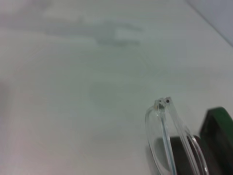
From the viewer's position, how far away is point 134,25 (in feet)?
1.64

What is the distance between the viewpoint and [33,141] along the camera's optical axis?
0.26 meters

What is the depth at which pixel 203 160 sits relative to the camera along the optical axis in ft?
0.79

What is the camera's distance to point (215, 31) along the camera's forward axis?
0.53 meters

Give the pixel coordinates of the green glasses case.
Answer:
(218,127)

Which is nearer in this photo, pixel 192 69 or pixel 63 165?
pixel 63 165

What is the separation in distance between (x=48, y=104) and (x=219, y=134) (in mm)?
212

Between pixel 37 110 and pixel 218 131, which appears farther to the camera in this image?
pixel 37 110

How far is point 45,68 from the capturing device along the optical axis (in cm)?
35.0

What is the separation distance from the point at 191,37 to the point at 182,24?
64mm

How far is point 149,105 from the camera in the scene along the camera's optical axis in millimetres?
323

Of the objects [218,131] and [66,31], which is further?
[66,31]

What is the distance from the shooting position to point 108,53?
16.05 inches

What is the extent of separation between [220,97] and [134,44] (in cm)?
18.6

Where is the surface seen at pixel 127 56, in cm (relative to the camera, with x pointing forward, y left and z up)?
(40.7, -1.5, 5.7)

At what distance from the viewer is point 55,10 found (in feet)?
1.60

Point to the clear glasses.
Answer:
(163,120)

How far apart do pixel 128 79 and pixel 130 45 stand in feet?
0.35

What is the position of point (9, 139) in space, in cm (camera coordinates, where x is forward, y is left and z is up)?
(25.6, 12.6, -5.9)
